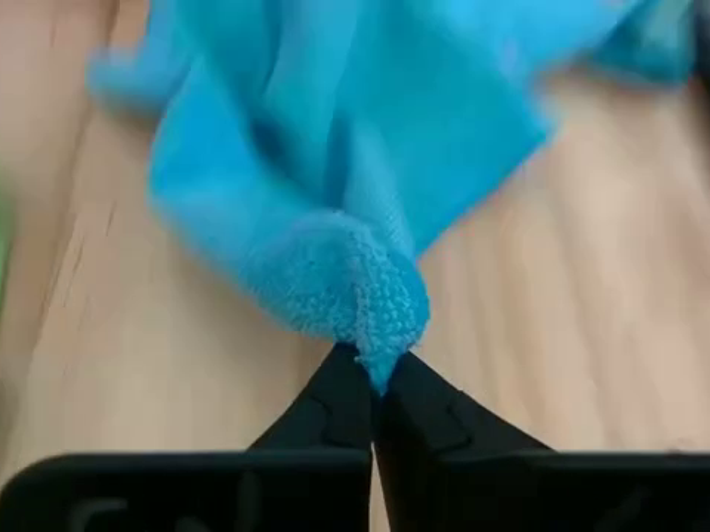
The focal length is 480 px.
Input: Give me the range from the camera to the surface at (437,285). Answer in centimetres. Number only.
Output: 24.2
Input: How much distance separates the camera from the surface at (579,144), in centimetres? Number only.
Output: 30.2
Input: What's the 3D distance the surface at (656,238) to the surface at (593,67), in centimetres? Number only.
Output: 12.8
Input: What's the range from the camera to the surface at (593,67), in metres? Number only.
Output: 0.330
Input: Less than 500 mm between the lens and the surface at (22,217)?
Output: yes
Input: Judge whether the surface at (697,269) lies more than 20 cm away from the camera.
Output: yes
